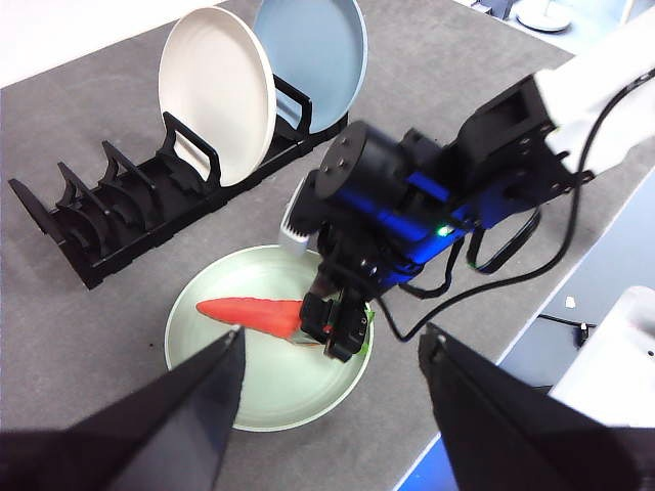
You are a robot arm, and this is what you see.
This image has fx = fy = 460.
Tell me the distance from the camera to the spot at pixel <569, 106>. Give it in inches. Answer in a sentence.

The camera sees the spot at pixel <569, 106> at a depth of 10.3in.

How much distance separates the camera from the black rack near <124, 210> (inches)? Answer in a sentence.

The distance from the camera to the black rack near <124, 210> is 21.6in.

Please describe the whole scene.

A black rack on a grey table holds a white plate and a blue plate upright. In front of it, a second robot arm, black and white with a cable, reaches over a pale green plate to a red carrot-shaped object. Two dark, blurry gripper fingers show at the bottom of the view, and a white surface can be seen beyond the table.

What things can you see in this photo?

There is a black rack, a white plate, a blue plate, a pale green plate, a red carrot-shaped object, and a robot arm with a gripper, all on or above a grey table.

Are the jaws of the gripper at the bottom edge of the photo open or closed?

They are open.

